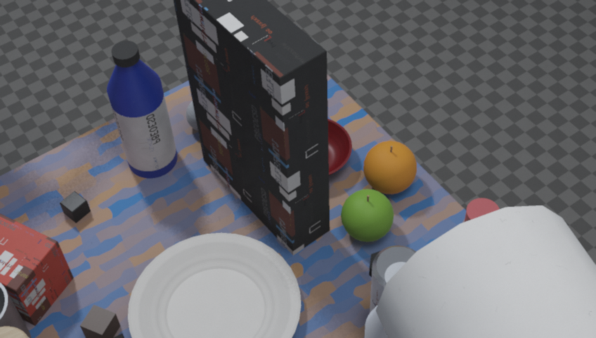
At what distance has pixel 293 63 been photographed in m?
0.842

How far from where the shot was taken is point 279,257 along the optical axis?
104.7 cm

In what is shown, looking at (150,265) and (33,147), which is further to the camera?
(33,147)

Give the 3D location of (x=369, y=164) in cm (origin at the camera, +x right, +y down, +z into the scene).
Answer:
(8.6, -0.6, 108.8)

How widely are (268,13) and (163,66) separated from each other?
137.0cm

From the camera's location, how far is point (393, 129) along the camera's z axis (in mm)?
2066

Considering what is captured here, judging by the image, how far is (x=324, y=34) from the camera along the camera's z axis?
2.269m

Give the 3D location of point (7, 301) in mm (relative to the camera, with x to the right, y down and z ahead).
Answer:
(-302, 137, 937)

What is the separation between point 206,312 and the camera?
102.0cm

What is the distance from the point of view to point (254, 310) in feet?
3.344

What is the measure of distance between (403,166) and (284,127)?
23.8 centimetres

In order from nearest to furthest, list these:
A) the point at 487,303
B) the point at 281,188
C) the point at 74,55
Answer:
the point at 487,303 < the point at 281,188 < the point at 74,55

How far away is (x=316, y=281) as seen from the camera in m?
1.044

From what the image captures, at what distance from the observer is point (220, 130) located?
3.432ft

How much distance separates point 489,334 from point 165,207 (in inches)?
31.03

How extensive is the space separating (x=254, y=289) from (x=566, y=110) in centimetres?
127.3

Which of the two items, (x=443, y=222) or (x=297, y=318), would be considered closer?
(x=297, y=318)
